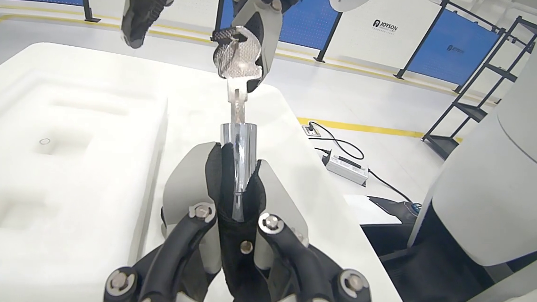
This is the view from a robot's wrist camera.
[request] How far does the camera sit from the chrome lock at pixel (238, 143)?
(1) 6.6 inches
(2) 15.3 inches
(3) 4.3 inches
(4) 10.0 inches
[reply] 3
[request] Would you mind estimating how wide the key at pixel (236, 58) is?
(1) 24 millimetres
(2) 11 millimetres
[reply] 1
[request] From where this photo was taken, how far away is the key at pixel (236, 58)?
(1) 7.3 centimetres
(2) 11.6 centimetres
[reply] 2
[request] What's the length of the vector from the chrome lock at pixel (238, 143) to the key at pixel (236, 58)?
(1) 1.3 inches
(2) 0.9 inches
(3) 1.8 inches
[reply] 3
